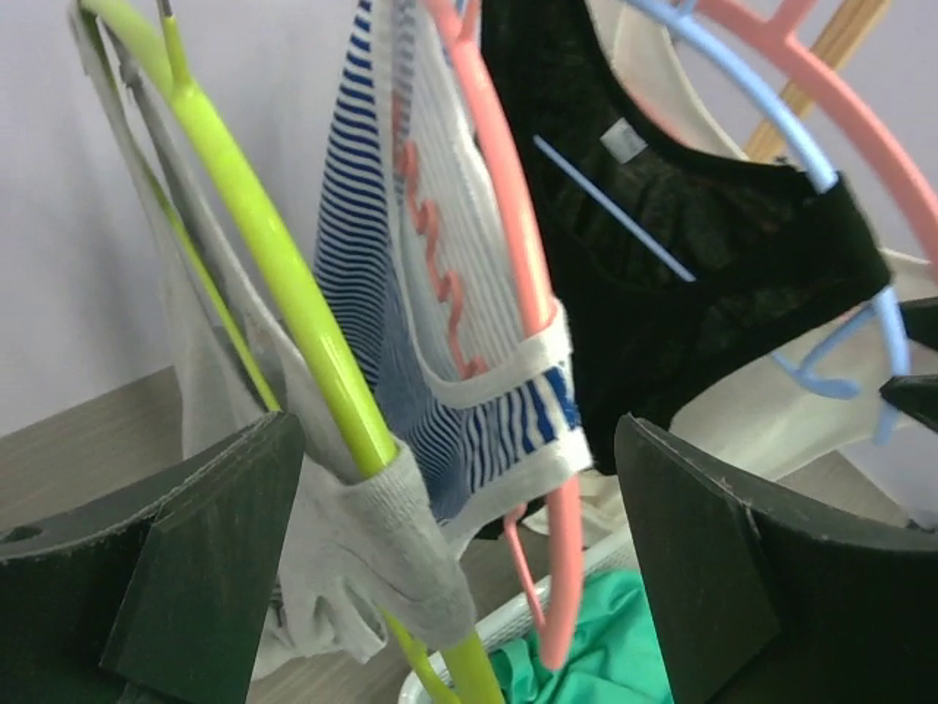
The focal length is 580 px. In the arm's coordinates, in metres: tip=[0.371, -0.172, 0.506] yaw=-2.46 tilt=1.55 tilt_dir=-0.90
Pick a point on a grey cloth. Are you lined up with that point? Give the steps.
Grey cloth: pixel (362, 546)
Spot straight below the gripper: (383, 650)
Error right in the image ≈ -0.021 m
Error up in the image ≈ -0.018 m, after correcting for the viewing angle (in raw pixels, the point is above the landing spot)
Image right, in the arm's axes = (cos(yaw), sin(yaw)) = (cos(-2.46), sin(-2.46)) = (-0.777, -0.630)
Image up, in the arm's axes = (-sin(yaw), cos(yaw)) = (0.630, -0.777)
Move = error right × image right + error up × image up = -0.021 × (-0.777, -0.630) + (-0.018) × (0.630, -0.777) = (0.005, 0.027) m
New position = tip + move = (0.371, -0.172) + (0.005, 0.027) = (0.376, -0.145) m
Length of the move = √(0.005² + 0.027²) = 0.027 m
Lined up (within 0.02 m)? 0.027 ≥ 0.02, so no
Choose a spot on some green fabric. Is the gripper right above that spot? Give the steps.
Green fabric: pixel (613, 666)
Spot straight below the gripper: (383, 650)
Error right in the image ≈ 0.200 m
Error up in the image ≈ 0.014 m, after correcting for the viewing angle (in raw pixels, the point is below the landing spot)
Image right, in the arm's axes = (cos(yaw), sin(yaw)) = (cos(-2.46), sin(-2.46)) = (-0.777, -0.630)
Image up, in the arm's axes = (-sin(yaw), cos(yaw)) = (0.630, -0.777)
Move = error right × image right + error up × image up = 0.200 × (-0.777, -0.630) + 0.014 × (0.630, -0.777) = (-0.147, -0.137) m
New position = tip + move = (0.371, -0.172) + (-0.147, -0.137) = (0.224, -0.309) m
Length of the move = √((-0.147)² + (-0.137)²) = 0.201 m
Lined up (within 0.02 m)? 0.201 ≥ 0.02, so no
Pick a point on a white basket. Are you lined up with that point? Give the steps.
White basket: pixel (509, 622)
Spot straight below the gripper: (383, 650)
Error right in the image ≈ 0.115 m
Error up in the image ≈ 0.050 m
Image right, in the arm's axes = (cos(yaw), sin(yaw)) = (cos(-2.46), sin(-2.46)) = (-0.777, -0.630)
Image up, in the arm's axes = (-sin(yaw), cos(yaw)) = (0.630, -0.777)
Move = error right × image right + error up × image up = 0.115 × (-0.777, -0.630) + 0.050 × (0.630, -0.777) = (-0.058, -0.111) m
New position = tip + move = (0.371, -0.172) + (-0.058, -0.111) = (0.313, -0.283) m
Length of the move = √((-0.058)² + (-0.111)²) = 0.125 m
Lined up (within 0.02 m)? 0.125 ≥ 0.02, so no
